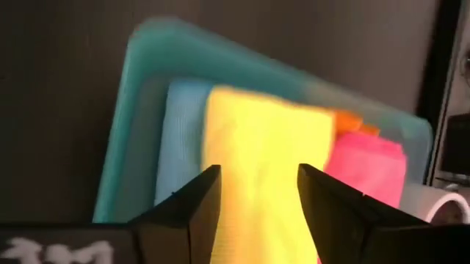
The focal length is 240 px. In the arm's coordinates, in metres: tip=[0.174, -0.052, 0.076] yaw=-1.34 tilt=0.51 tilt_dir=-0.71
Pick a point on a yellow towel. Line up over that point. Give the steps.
Yellow towel: pixel (256, 139)
Spot straight below the gripper: (237, 164)
Error right in the picture ≈ 0.012 m
Error up in the picture ≈ 0.014 m
Picture right, in the arm's axes = (cos(yaw), sin(yaw)) = (cos(-1.34), sin(-1.34)) = (0.229, -0.973)
Picture up, in the arm's axes = (-sin(yaw), cos(yaw)) = (0.973, 0.229)
Move = error right * picture right + error up * picture up = 0.012 * (0.229, -0.973) + 0.014 * (0.973, 0.229) = (0.016, -0.008) m
Target = tip + move = (0.174, -0.052) + (0.016, -0.008) = (0.190, -0.060) m
Length of the move = sqrt(0.016^2 + (-0.008)^2) = 0.018 m
Already lined up (within 0.02 m)? 0.018 < 0.02, so yes
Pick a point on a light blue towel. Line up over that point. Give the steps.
Light blue towel: pixel (180, 139)
Spot straight below the gripper: (237, 164)
Error right in the picture ≈ -0.026 m
Error up in the picture ≈ 0.012 m
Picture right, in the arm's axes = (cos(yaw), sin(yaw)) = (cos(-1.34), sin(-1.34)) = (0.229, -0.973)
Picture up, in the arm's axes = (-sin(yaw), cos(yaw)) = (0.973, 0.229)
Move = error right * picture right + error up * picture up = -0.026 * (0.229, -0.973) + 0.012 * (0.973, 0.229) = (0.006, 0.028) m
Target = tip + move = (0.174, -0.052) + (0.006, 0.028) = (0.180, -0.024) m
Length of the move = sqrt(0.006^2 + 0.028^2) = 0.029 m
Already lined up (within 0.02 m)? 0.029 >= 0.02, so no
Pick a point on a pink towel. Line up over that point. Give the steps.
Pink towel: pixel (367, 161)
Spot straight below the gripper: (237, 164)
Error right in the picture ≈ 0.106 m
Error up in the picture ≈ -0.006 m
Picture right, in the arm's axes = (cos(yaw), sin(yaw)) = (cos(-1.34), sin(-1.34)) = (0.229, -0.973)
Picture up, in the arm's axes = (-sin(yaw), cos(yaw)) = (0.973, 0.229)
Move = error right * picture right + error up * picture up = 0.106 * (0.229, -0.973) + (-0.006) * (0.973, 0.229) = (0.018, -0.105) m
Target = tip + move = (0.174, -0.052) + (0.018, -0.105) = (0.192, -0.157) m
Length of the move = sqrt(0.018^2 + (-0.105)^2) = 0.107 m
Already lined up (within 0.02 m)? 0.107 >= 0.02, so no
